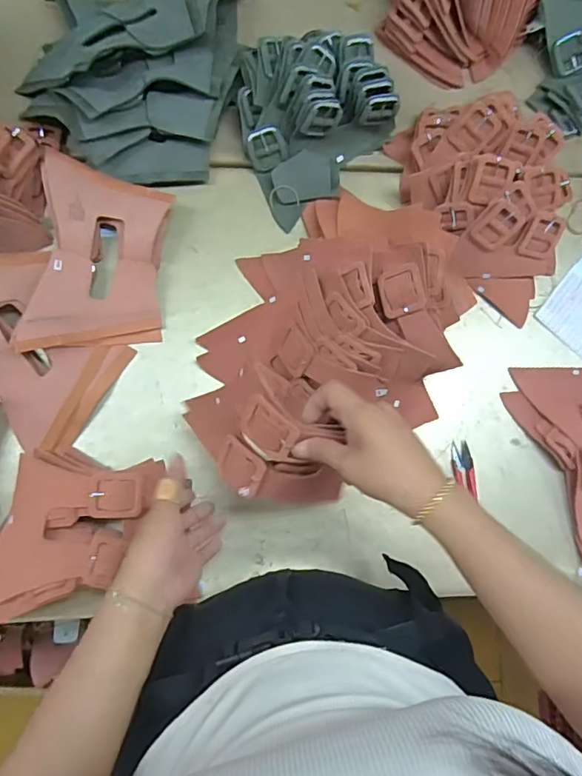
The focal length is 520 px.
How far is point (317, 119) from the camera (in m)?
0.578
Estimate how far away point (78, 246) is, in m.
0.570
